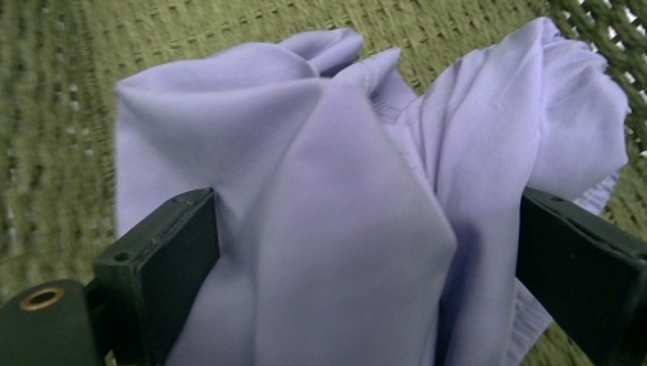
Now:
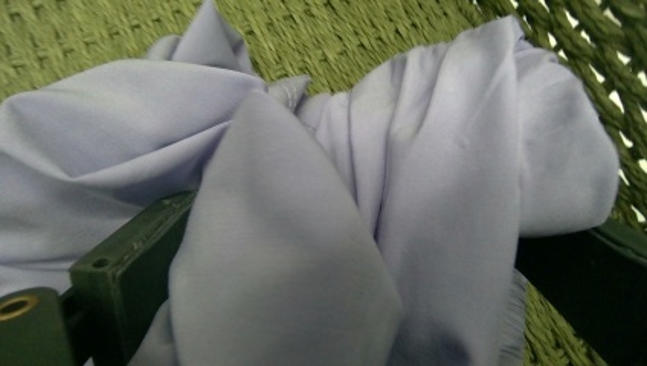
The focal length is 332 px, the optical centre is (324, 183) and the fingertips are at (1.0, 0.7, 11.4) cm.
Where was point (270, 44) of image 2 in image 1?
[365, 33]
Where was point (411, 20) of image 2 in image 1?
[484, 14]
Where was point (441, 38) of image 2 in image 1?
[510, 30]
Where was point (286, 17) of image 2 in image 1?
[378, 11]
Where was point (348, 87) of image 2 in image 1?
[428, 70]
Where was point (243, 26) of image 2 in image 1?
[343, 18]
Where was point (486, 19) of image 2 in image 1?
[551, 12]
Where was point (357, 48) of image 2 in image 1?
[437, 37]
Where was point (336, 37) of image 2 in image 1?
[419, 28]
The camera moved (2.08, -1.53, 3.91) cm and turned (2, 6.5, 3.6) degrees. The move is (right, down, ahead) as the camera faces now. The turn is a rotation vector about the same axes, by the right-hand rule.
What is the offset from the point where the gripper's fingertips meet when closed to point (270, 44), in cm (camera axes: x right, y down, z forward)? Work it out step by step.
Match in image 1: (365, 33)
Lens distortion: small
Corrected for the turn = (365, 33) rotated by (-2, -6.5, -3.6) degrees = (318, 47)
Shift in x = 318 - 270 = 48 px
Pixels from centre = 318 - 324 = -6 px
Depth = (focal length · move right - pixels from centre · move ahead) / shift = (332 · 2.08 - (-6) · 3.91) / 48 = (690.56 - (-23.46)) / 48 = 714.02 / 48 = 14.9 cm
Right of the camera = (x - centre x) · depth / focal length = (270 - 324) · 14.9 / 332 = -2.4 cm
Down from the camera = (y - centre y) · depth / focal length = (44 - 183) · 14.9 / 332 = -6.2 cm
Offset = (right, down, depth) - fingertips = (-2.4, -6.2, 14.9) - (1.0, 0.7, 11.4) = (-3.4, -6.9, 3.5) cm
Between the fingers? no
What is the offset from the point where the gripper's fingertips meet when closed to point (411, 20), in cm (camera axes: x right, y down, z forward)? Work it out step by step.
Match in image 1: (484, 14)
Lens distortion: small, but the shift is too small to rely on once the turn is undone
Estimated depth ≈ 15.2 cm
Right of the camera = (x - centre x) · depth / focal length = (411 - 324) · 15.2 / 332 = 4.0 cm
Down from the camera = (y - centre y) · depth / focal length = (20 - 183) · 15.2 / 332 = -7.5 cm
Offset = (right, down, depth) - fingertips = (4.0, -7.5, 15.2) - (1.0, 0.7, 11.4) = (3.0, -8.2, 3.8) cm
Between the fingers? no
